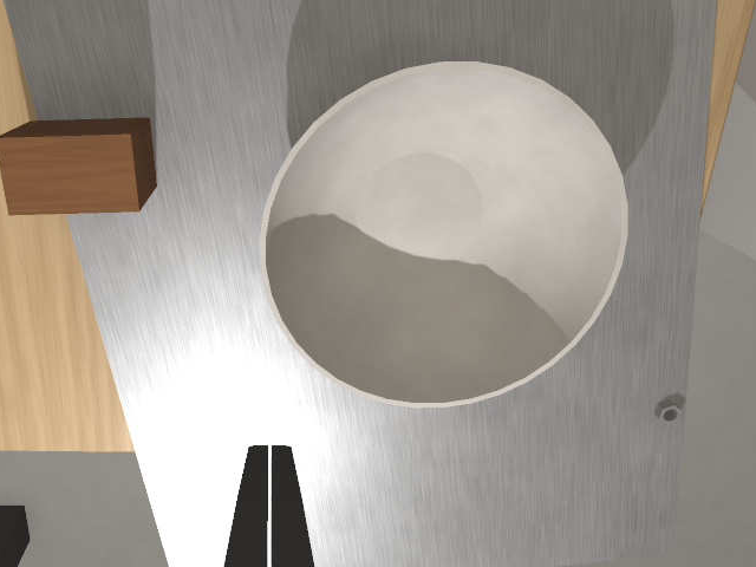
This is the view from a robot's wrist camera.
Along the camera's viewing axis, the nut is 44.0 cm out.
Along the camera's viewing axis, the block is 33.2 cm out.
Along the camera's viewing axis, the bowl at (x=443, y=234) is 39.3 cm out.
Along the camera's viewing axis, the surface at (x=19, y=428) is 45.4 cm out.
